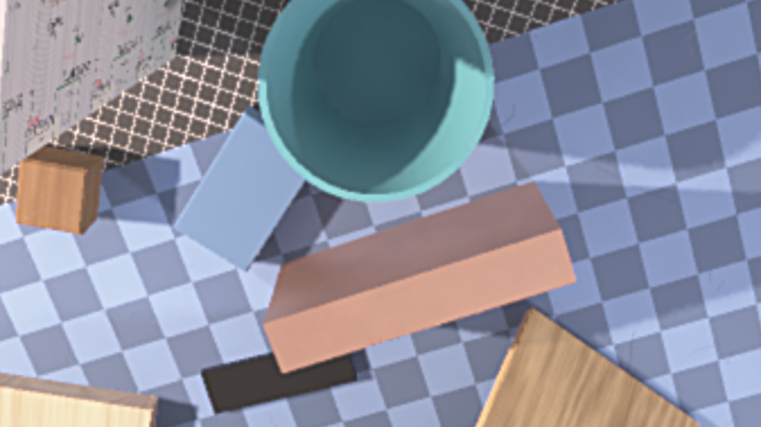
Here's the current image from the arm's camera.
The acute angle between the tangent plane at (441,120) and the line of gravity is 10 degrees.
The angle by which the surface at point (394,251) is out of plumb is 0 degrees.
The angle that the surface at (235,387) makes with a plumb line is 90 degrees.
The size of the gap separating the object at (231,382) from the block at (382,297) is 2 centimeters.
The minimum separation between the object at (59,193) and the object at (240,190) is 4 centimeters.
